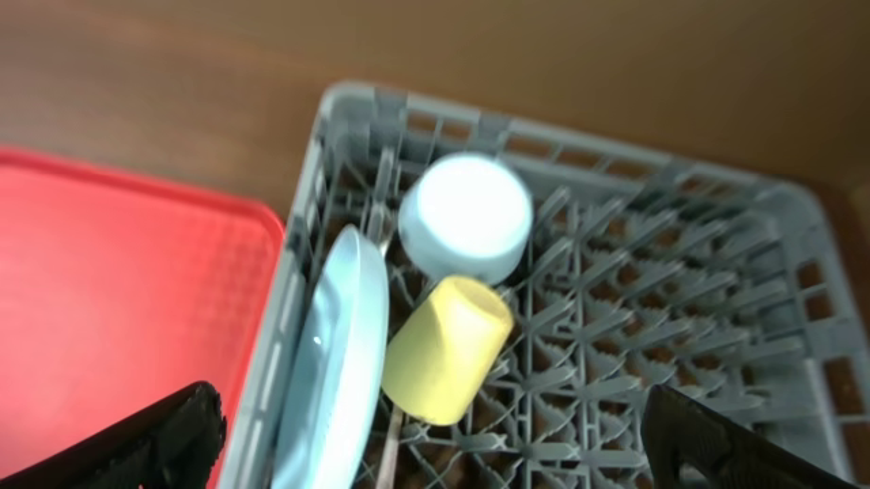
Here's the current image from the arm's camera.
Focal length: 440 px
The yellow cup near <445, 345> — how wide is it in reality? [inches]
approximately 2.5 inches
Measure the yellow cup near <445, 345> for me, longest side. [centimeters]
approximately 9.9 centimeters
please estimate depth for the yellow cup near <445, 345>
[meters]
approximately 0.283 meters
